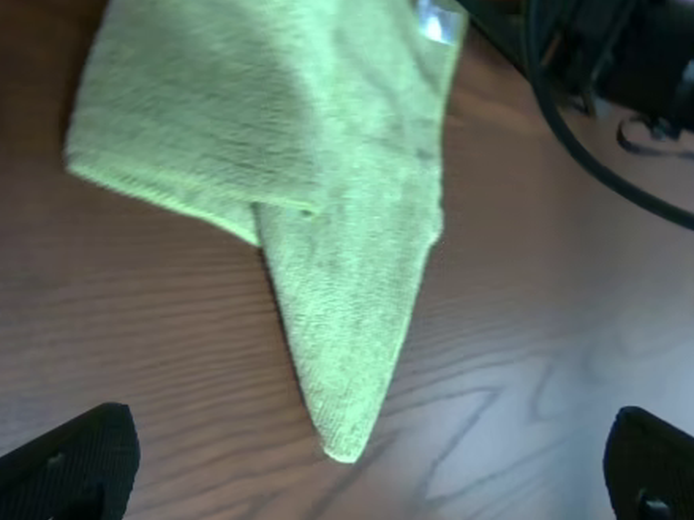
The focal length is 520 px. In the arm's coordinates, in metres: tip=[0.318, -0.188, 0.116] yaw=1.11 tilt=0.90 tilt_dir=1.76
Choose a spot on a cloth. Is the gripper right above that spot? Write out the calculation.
Cloth: pixel (258, 119)
Going straight down, the gripper lands at: (111, 347)
Offset right in the picture ≈ 0.045 m
Offset up in the picture ≈ 0.088 m
Picture right, in the arm's axes = (cos(yaw), sin(yaw)) = (cos(1.11), sin(1.11)) = (0.445, 0.896)
Picture up, in the arm's axes = (-sin(yaw), cos(yaw)) = (-0.896, 0.445)
Move = offset right · picture right + offset up · picture up = 0.045 · (0.445, 0.896) + 0.088 · (-0.896, 0.445) = (-0.059, 0.079) m
New position = tip + move = (0.318, -0.188) + (-0.059, 0.079) = (0.259, -0.109) m
Distance to move = √((-0.059)² + 0.079²) = 0.099 m
Lined up (within 0.02 m)? 0.099 ≥ 0.02, so no
